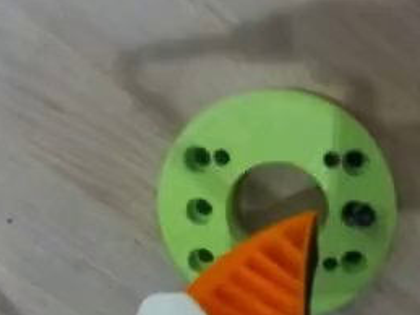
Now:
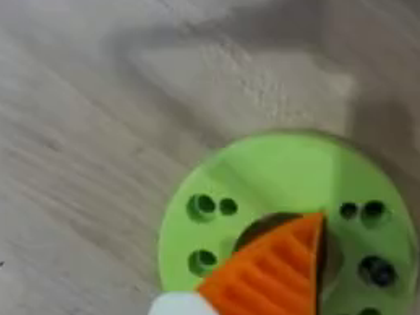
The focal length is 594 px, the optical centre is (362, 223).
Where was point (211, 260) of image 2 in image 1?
[207, 209]
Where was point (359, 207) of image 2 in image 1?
[341, 156]
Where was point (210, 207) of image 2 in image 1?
[204, 158]
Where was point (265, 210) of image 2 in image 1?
[256, 159]
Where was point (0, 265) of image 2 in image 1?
[8, 222]
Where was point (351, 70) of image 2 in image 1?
[331, 34]
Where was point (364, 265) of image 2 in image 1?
[346, 210]
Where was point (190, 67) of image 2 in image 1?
[184, 33]
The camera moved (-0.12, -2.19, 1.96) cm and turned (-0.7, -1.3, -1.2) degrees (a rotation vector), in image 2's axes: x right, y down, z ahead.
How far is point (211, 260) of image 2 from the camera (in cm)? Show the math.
In image 1: (207, 209)
Lens distortion: small
Corrected for the turn = (207, 209) rotated by (0.7, 1.3, 1.2) degrees = (222, 199)
Parallax in y = 199 - 260 = -61 px
Pixels from centre = 199 - 223 = -24 px
Depth = (focal length · move down - pixels from centre · move ahead) / parallax = (594 · (-2.19) - (-24) · 1.96) / (-61) = (-1300.86 - (-47.04)) / (-61) = -1253.82 / (-61) = 20.6 cm
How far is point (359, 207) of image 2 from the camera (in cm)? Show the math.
In image 1: (341, 156)
Lens distortion: small
Corrected for the turn = (341, 156) rotated by (0.7, 1.3, 1.2) degrees = (356, 148)
Parallax in y = 148 - 207 = -59 px
Pixels from centre = 148 - 223 = -75 px
Depth = (focal length · move down - pixels from centre · move ahead) / parallax = (594 · (-2.19) - (-75) · 1.96) / (-59) = (-1300.86 - (-147)) / (-59) = -1153.86 / (-59) = 19.6 cm
